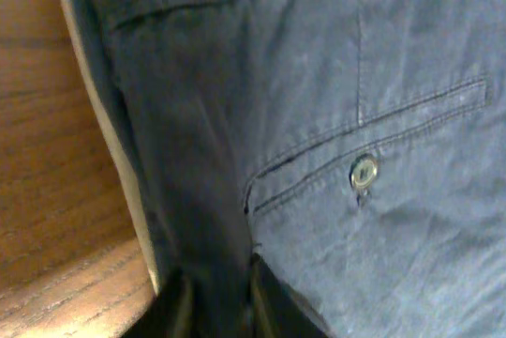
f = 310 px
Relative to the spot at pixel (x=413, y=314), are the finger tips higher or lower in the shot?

higher

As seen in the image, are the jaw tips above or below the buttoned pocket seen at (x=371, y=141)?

below

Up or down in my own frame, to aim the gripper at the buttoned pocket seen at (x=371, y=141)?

up

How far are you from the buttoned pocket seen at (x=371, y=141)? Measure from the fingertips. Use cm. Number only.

9.3

